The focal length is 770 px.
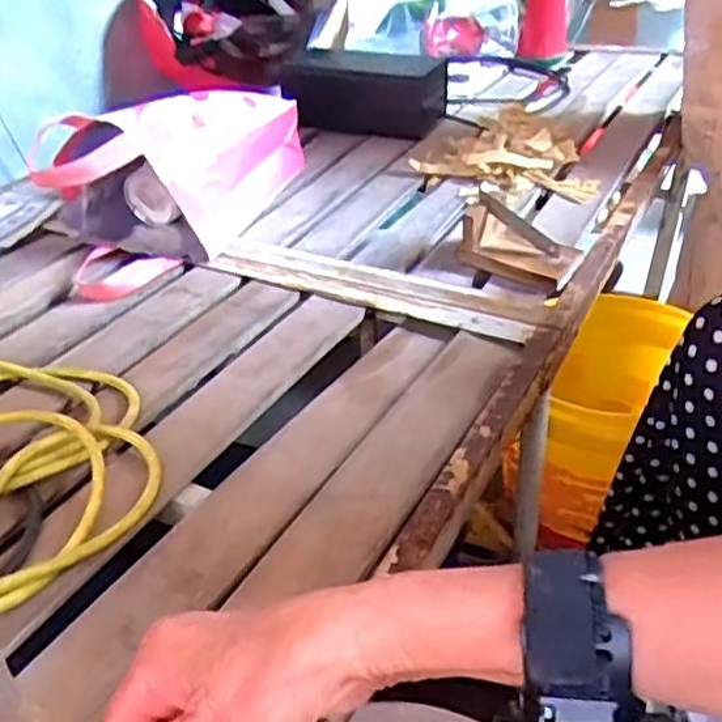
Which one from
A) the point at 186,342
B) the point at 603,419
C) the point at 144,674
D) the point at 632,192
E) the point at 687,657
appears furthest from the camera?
the point at 632,192

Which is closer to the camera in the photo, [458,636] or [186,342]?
[458,636]

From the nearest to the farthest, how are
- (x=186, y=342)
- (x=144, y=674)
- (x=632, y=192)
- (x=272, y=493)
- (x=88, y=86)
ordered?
(x=144, y=674), (x=272, y=493), (x=186, y=342), (x=632, y=192), (x=88, y=86)

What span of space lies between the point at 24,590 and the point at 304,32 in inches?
40.29

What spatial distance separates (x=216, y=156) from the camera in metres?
0.840

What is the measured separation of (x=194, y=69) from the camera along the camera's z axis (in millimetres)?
1141

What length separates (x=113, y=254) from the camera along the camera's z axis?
811mm

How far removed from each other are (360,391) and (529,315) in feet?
0.585

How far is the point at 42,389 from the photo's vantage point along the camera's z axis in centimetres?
62.8

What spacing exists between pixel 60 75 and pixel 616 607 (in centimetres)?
113.4

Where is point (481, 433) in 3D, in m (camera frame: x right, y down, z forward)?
(0.087, 0.052, 0.553)

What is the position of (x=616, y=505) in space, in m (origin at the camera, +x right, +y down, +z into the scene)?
(0.214, 0.121, 0.642)

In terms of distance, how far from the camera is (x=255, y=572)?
452 mm

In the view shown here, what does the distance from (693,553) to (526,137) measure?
2.448ft

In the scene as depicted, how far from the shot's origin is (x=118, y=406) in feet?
1.992

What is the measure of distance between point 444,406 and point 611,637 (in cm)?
33.0

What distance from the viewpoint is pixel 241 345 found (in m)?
0.675

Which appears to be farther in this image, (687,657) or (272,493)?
(272,493)

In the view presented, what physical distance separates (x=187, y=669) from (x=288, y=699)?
39 mm

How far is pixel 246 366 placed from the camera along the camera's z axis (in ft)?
2.114

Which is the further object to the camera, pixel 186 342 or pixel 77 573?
pixel 186 342

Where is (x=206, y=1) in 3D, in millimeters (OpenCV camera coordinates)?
(-253, -585, 1251)

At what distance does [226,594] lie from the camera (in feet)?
1.467
